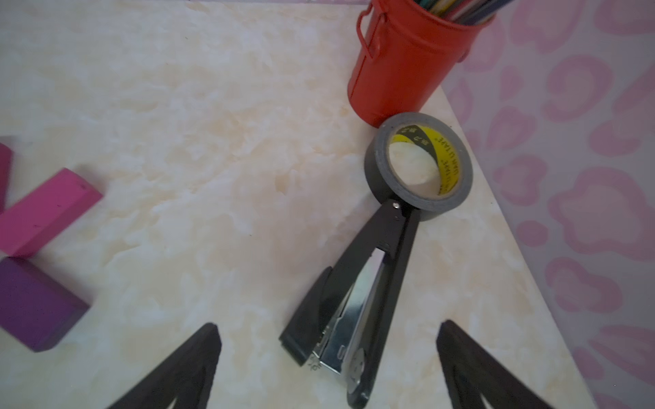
Please tell me the depth of the black stapler at <362, 301> as seen from the camera. Reply in plain English. About 179 millimetres.
if the hand moves 100 millimetres straight ahead, does it still fall short of the grey tape roll at <418, 167> Yes.
The grey tape roll at <418, 167> — how much sideways and how much up or down to line up? Reply in plain English. Just 104 millimetres to the right and 8 millimetres up.
lateral offset of the black stapler at <362, 301> from the gripper fingers? Reply in plain English. Roughly 28 millimetres to the right.
